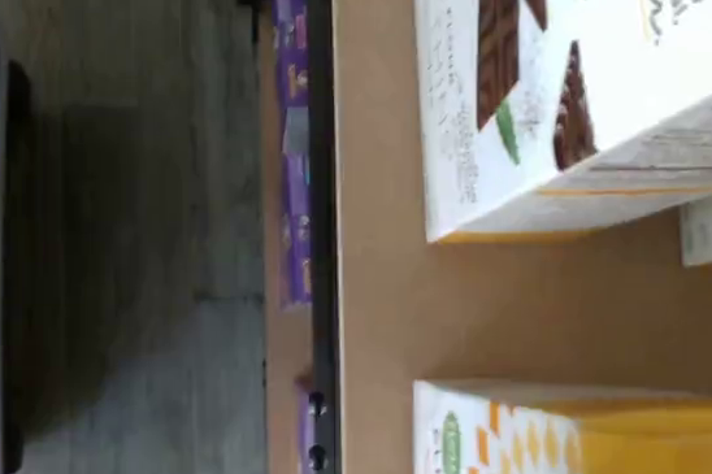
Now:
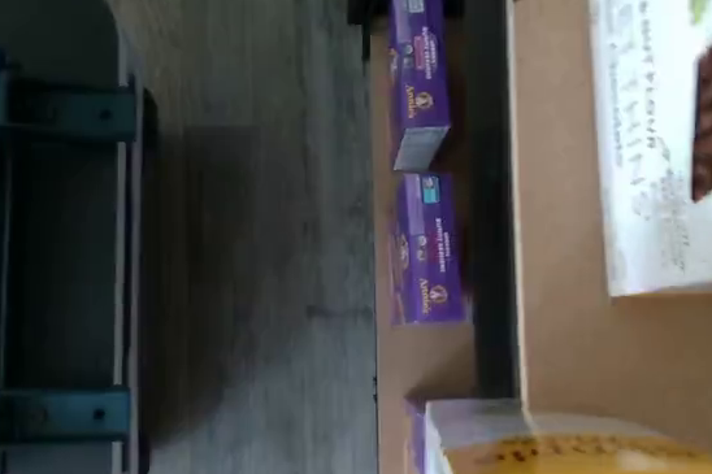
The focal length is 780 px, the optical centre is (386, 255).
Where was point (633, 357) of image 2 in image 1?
[451, 301]
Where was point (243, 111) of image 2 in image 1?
[127, 90]
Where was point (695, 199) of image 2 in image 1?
[480, 128]
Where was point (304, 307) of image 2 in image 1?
[192, 292]
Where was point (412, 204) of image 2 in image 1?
[294, 184]
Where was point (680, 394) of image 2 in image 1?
[496, 336]
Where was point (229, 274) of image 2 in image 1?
[111, 259]
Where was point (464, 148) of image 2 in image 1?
hidden
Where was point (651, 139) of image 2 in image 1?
[451, 75]
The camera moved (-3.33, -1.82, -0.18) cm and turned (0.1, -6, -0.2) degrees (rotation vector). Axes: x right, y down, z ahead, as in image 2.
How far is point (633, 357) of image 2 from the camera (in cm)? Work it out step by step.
In image 1: (451, 301)
Lens distortion: small
Corrected for the turn = (451, 301) rotated by (-0.1, 6, 0.2) degrees = (534, 303)
Disparity in x = 534 − 633 = -99 px
Pixels from centre = 534 − 386 = 148 px
Depth = (focal length × move right − pixels from centre × move ahead) ÷ disparity = (780 × (-3.33) − 148 × (-0.18)) ÷ (-99) = (-2597.4 − (-26.64)) ÷ (-99) = -2570.76 ÷ (-99) = 26.0 cm
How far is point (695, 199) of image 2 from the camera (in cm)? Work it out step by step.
In image 1: (480, 128)
Lens distortion: small
Corrected for the turn = (480, 128) rotated by (-0.1, 6, 0.2) degrees = (565, 128)
Disparity in x = 565 − 695 = -130 px
Pixels from centre = 565 − 386 = 179 px
Depth = (focal length × move right − pixels from centre × move ahead) ÷ disparity = (780 × (-3.33) − 179 × (-0.18)) ÷ (-130) = (-2597.4 − (-32.22)) ÷ (-130) = -2565.18 ÷ (-130) = 19.7 cm
